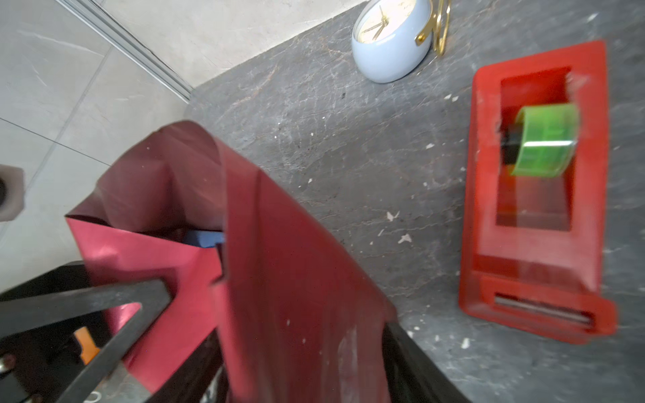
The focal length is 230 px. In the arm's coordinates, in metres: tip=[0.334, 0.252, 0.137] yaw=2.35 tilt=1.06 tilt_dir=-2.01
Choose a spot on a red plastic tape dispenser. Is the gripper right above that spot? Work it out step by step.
Red plastic tape dispenser: pixel (534, 195)
Spot straight below the gripper: (385, 329)
Gap right in the image ≈ 0.106 m
Gap up in the image ≈ 0.059 m
Image right, in the arm's axes = (cos(yaw), sin(yaw)) = (cos(2.35), sin(2.35)) = (-0.703, 0.711)
Image up, in the arm's axes = (-sin(yaw), cos(yaw)) = (-0.711, -0.703)
Move = gap right * image right + gap up * image up = 0.106 * (-0.703, 0.711) + 0.059 * (-0.711, -0.703) = (-0.116, 0.034) m
Target = tip + move = (0.334, 0.252) + (-0.116, 0.034) = (0.218, 0.286) m
Distance to move = sqrt((-0.116)^2 + 0.034^2) = 0.121 m
Lined up (within 0.02 m)? 0.121 >= 0.02, so no
